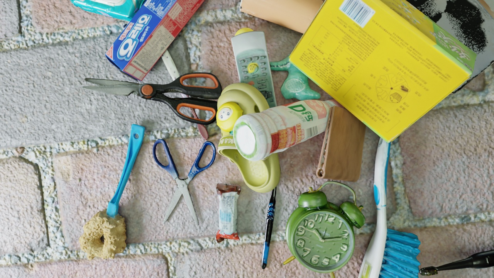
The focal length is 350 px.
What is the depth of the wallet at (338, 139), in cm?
57.3
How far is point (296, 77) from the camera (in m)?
0.59
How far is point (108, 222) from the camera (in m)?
0.61
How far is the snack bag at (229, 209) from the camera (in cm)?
61.9
